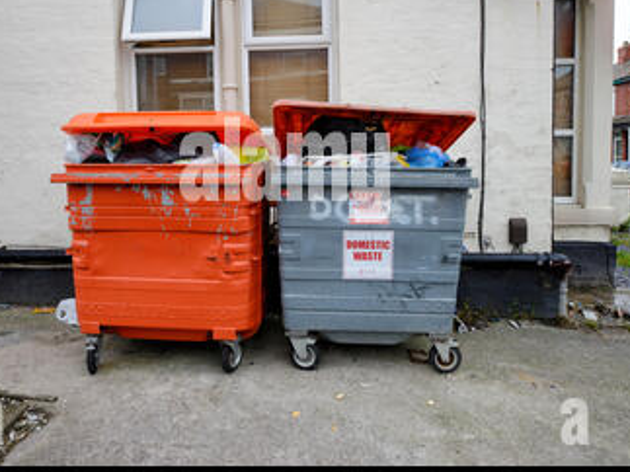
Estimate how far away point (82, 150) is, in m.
2.832
